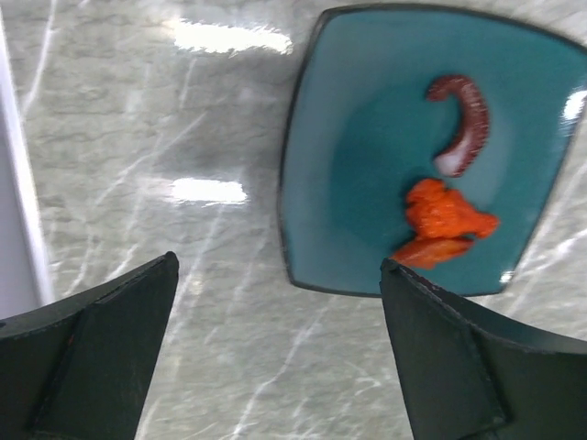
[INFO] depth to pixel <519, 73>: 210 mm
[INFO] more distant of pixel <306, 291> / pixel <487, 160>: pixel <306, 291>
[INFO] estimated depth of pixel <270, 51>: 209 mm
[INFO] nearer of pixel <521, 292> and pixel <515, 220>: pixel <515, 220>
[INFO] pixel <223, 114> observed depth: 221 mm
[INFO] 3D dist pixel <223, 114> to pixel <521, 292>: 281 mm
